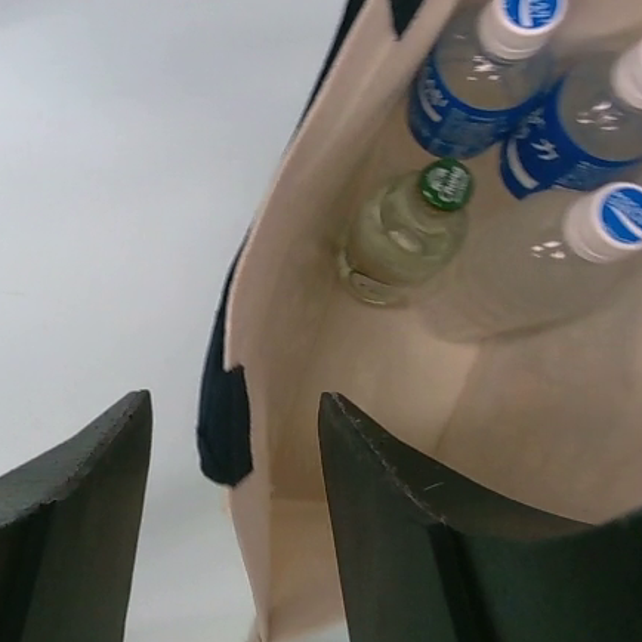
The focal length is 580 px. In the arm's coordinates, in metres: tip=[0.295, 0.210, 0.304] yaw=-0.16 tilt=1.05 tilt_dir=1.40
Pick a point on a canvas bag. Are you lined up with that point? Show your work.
Canvas bag: at (573, 419)
Spot straight below the gripper: (234, 409)
Offset right in the picture ≈ 0.181 m
Offset up in the picture ≈ -0.001 m
Picture right, in the arm's axes = (cos(yaw), sin(yaw)) = (cos(-0.16), sin(-0.16)) = (0.987, -0.159)
Picture up, in the arm's axes = (-sin(yaw), cos(yaw)) = (0.159, 0.987)
Move = offset right * picture right + offset up * picture up = 0.181 * (0.987, -0.159) + (-0.001) * (0.159, 0.987) = (0.178, -0.030) m
New position = tip + move = (0.295, 0.210) + (0.178, -0.030) = (0.473, 0.180) m
Distance to move = sqrt(0.178^2 + (-0.030)^2) = 0.181 m
Lined up (within 0.02 m)? 0.181 >= 0.02, so no
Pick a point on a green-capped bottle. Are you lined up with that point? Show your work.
Green-capped bottle: at (407, 231)
Spot straight below the gripper: (234, 409)
Offset right in the picture ≈ 0.092 m
Offset up in the picture ≈ 0.099 m
Picture right, in the arm's axes = (cos(yaw), sin(yaw)) = (cos(-0.16), sin(-0.16)) = (0.987, -0.159)
Picture up, in the arm's axes = (-sin(yaw), cos(yaw)) = (0.159, 0.987)
Move = offset right * picture right + offset up * picture up = 0.092 * (0.987, -0.159) + 0.099 * (0.159, 0.987) = (0.107, 0.083) m
New position = tip + move = (0.295, 0.210) + (0.107, 0.083) = (0.402, 0.293) m
Distance to move = sqrt(0.107^2 + 0.083^2) = 0.135 m
Lined up (within 0.02 m)? 0.135 >= 0.02, so no
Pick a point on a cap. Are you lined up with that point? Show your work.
Cap: at (525, 9)
Spot straight below the gripper: (234, 409)
Offset right in the picture ≈ 0.129 m
Offset up in the picture ≈ 0.176 m
Picture right, in the arm's axes = (cos(yaw), sin(yaw)) = (cos(-0.16), sin(-0.16)) = (0.987, -0.159)
Picture up, in the arm's axes = (-sin(yaw), cos(yaw)) = (0.159, 0.987)
Move = offset right * picture right + offset up * picture up = 0.129 * (0.987, -0.159) + 0.176 * (0.159, 0.987) = (0.155, 0.153) m
New position = tip + move = (0.295, 0.210) + (0.155, 0.153) = (0.450, 0.363) m
Distance to move = sqrt(0.155^2 + 0.153^2) = 0.218 m
Lined up (within 0.02 m)? 0.218 >= 0.02, so no
